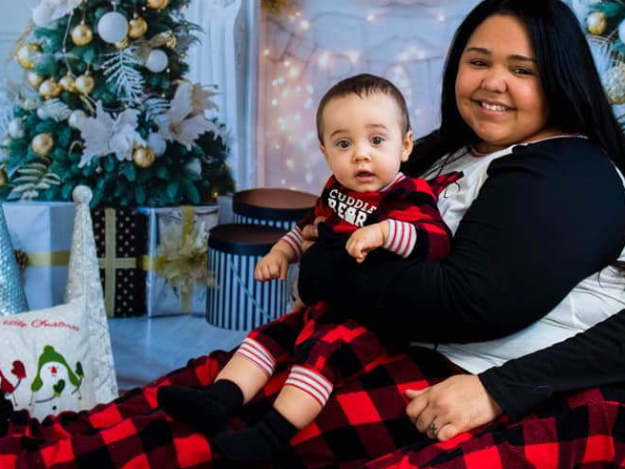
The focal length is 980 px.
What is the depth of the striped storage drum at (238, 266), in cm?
312.9
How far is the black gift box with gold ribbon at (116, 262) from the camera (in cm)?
322.9
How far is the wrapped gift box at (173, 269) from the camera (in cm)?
324.4
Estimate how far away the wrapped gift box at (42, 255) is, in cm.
317.0
